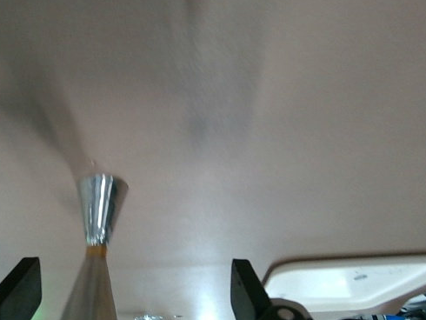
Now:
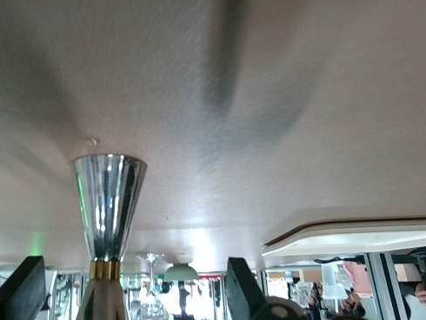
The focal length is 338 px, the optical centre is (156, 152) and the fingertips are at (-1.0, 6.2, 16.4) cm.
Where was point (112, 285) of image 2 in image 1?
[101, 261]
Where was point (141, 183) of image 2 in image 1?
[126, 198]
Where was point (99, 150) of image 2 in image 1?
[96, 171]
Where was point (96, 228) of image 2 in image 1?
[91, 224]
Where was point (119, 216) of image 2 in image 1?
[109, 217]
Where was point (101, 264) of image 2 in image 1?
[92, 249]
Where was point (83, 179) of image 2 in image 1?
[84, 193]
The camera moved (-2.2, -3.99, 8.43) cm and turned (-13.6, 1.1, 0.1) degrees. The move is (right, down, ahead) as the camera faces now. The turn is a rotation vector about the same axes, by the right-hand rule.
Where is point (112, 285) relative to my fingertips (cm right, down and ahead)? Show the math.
Same point in image 1: (101, 261)
Lens distortion: small
Without the rotation = (101, 261) rotated by (13.6, -1.1, -0.1) degrees = (97, 178)
Shift in y = 178 - 285 = -107 px
Pixels from centre = 178 - 152 = 26 px
Depth = (focal length * move down - pixels from centre * move ahead) / shift = (338 * (-3.99) - 26 * 8.43) / (-107) = (-1348.62 - 219.18) / (-107) = -1567.8 / (-107) = 14.7 cm
Right of the camera = (x - centre x) * depth / focal length = (112 - 156) * 14.7 / 338 = -1.9 cm
Down from the camera = (y - centre y) * depth / focal length = (285 - 152) * 14.7 / 338 = 5.8 cm
From the fingertips = (right, down, depth) - fingertips = (-1.9, 5.8, 14.7) - (-1.0, 6.2, 16.4) = (-0.9, -0.4, -1.7) cm
Between the fingers? yes
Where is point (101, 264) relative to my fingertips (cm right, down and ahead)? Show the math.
Same point in image 1: (92, 249)
Lens distortion: small
Without the rotation = (92, 249) rotated by (13.6, -1.1, -0.1) degrees = (88, 167)
Shift in y = 167 - 264 = -97 px
Pixels from centre = 167 - 152 = 15 px
Depth = (focal length * move down - pixels from centre * move ahead) / shift = (338 * (-3.99) - 15 * 8.43) / (-97) = (-1348.62 - 126.45) / (-97) = -1475.07 / (-97) = 15.2 cm
Right of the camera = (x - centre x) * depth / focal length = (101 - 156) * 15.2 / 338 = -2.5 cm
Down from the camera = (y - centre y) * depth / focal length = (264 - 152) * 15.2 / 338 = 5.0 cm
From the fingertips = (right, down, depth) - fingertips = (-2.5, 5.0, 15.2) - (-1.0, 6.2, 16.4) = (-1.5, -1.2, -1.2) cm
Between the fingers? maybe
